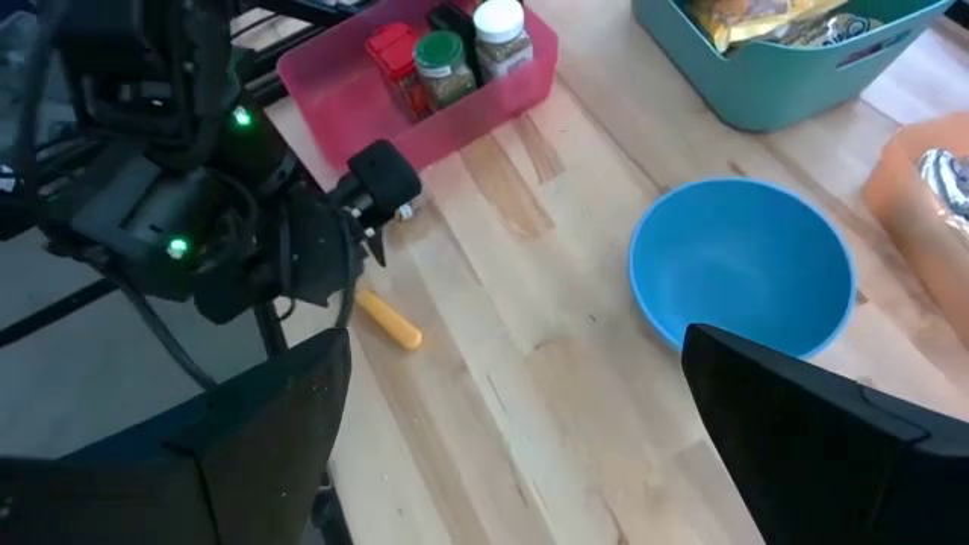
To bring the blue bowl at (742, 267) to the spice jar at (439, 52), is the motion to the right or to the left in the image?
Left.
Quick check: is the yellow handle at (395, 324) on the right side of the gripper? (Y/N)
N.
Starting from the yellow handle at (395, 324), which way in the image do you go to reach the spice jar at (439, 52): up or down?
Up.
Which way in the image, up or down, should the robot move the spice jar at (439, 52) to put it at the blue bowl at (742, 267)?
Down.
With a forward move of 80 centimeters, do the fingertips end up beyond where they'd be level with the spice jar at (439, 52)? (Y/N)
Y.
